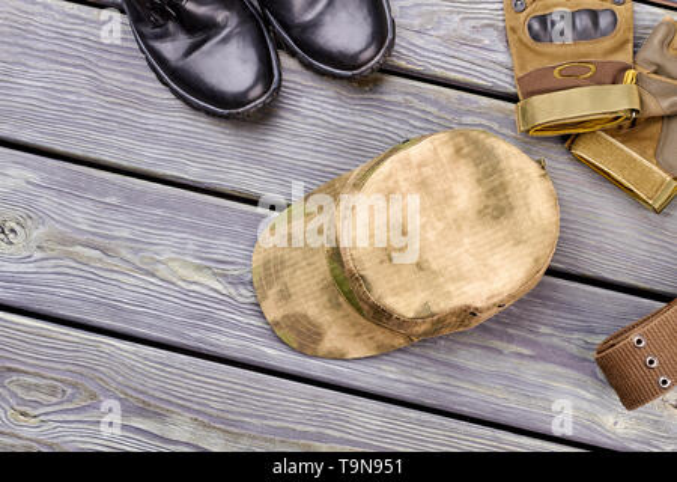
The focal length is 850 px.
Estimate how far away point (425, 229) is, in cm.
65.2
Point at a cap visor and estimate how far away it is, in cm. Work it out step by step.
Pixel: (315, 300)
Edge pixels: (259, 241), (358, 357)
Size in pixels = √((358 - 259)² + (357 - 241)²) = 153 px
True size ≈ 13.3 cm
Depth = focal length · true size / size in pixels = 850 · 13.3 / 153 = 73.9 cm
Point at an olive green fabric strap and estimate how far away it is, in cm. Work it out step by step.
Pixel: (578, 109)
Edge pixels: (518, 119), (640, 100)
Size in pixels = √((640 - 518)² + (119 - 100)²) = 123 px
True size ≈ 10.6 cm
Depth = focal length · true size / size in pixels = 850 · 10.6 / 123 = 73.3 cm
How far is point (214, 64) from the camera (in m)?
0.730
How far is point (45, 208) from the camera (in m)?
0.765
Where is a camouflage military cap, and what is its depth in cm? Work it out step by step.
Pixel: (406, 247)
Edge pixels: (262, 305), (554, 190)
Size in pixels = √((554 - 262)² + (305 - 190)²) = 314 px
True size ≈ 24.3 cm
Depth = focal length · true size / size in pixels = 850 · 24.3 / 314 = 65.8 cm
